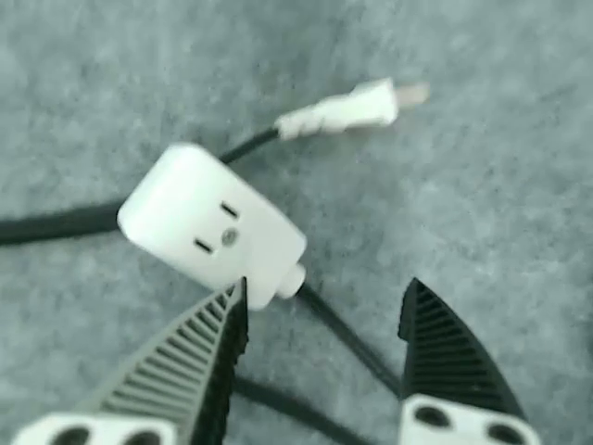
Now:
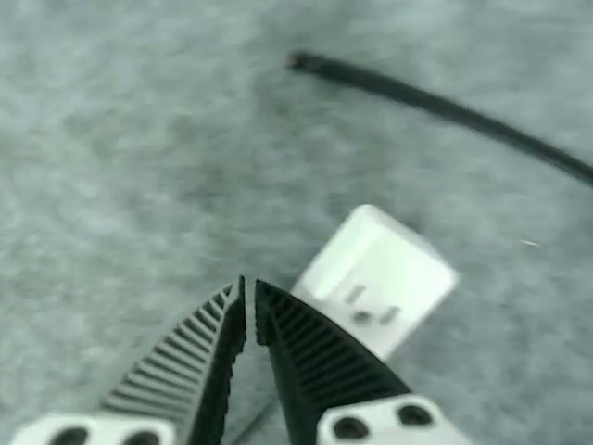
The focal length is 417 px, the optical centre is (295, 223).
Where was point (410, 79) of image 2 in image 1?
[329, 408]
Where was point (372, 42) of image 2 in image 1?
[304, 370]
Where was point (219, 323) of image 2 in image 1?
on the gripper
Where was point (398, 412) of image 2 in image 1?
on the gripper
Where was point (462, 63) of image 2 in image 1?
[374, 402]
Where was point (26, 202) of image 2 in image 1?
out of view
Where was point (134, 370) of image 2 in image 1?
on the gripper
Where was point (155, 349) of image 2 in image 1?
on the gripper
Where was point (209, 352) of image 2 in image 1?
on the gripper
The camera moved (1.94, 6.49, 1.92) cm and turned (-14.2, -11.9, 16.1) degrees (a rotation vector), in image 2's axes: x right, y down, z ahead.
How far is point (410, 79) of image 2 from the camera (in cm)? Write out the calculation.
In image 1: (329, 408)
Lens distortion: small
Corrected for the turn = (329, 408) rotated by (14.2, 11.9, -16.1) degrees = (448, 273)
Disparity in y = 273 − 79 = 194 px
Pixels from centre = 273 − 223 = 50 px
Depth = (focal length × move down − pixels from centre × move ahead) ÷ disparity = (417 × 6.49 − 50 × 1.92) ÷ 194 = (2706.33 − 96) ÷ 194 = 2610.33 ÷ 194 = 13.5 cm
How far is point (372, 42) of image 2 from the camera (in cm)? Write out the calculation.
In image 1: (304, 370)
Lens distortion: small
Corrected for the turn = (304, 370) rotated by (14.2, 11.9, -16.1) degrees = (415, 245)
Disparity in y = 245 − 42 = 203 px
Pixels from centre = 245 − 223 = 22 px
Depth = (focal length × move down − pixels from centre × move ahead) ÷ disparity = (417 × 6.49 − 22 × 1.92) ÷ 203 = (2706.33 − 42.24) ÷ 203 = 2664.09 ÷ 203 = 13.1 cm
